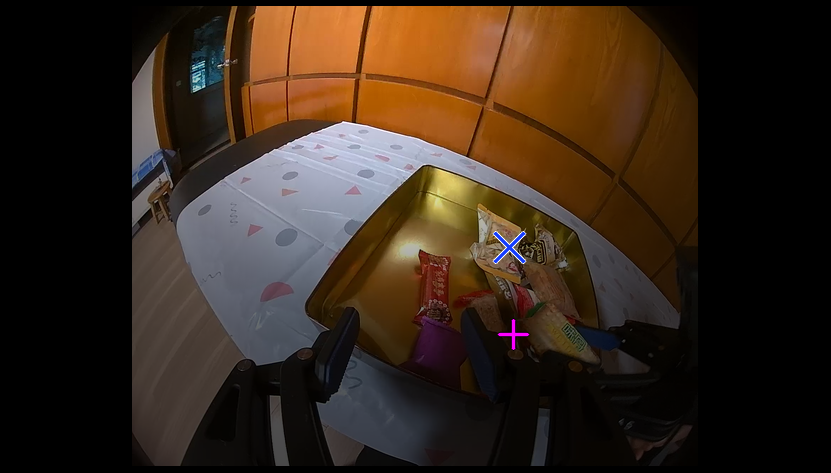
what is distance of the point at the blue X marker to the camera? About 0.248 m
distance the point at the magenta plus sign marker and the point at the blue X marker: About 0.110 m
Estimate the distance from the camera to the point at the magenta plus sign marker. About 0.181 m
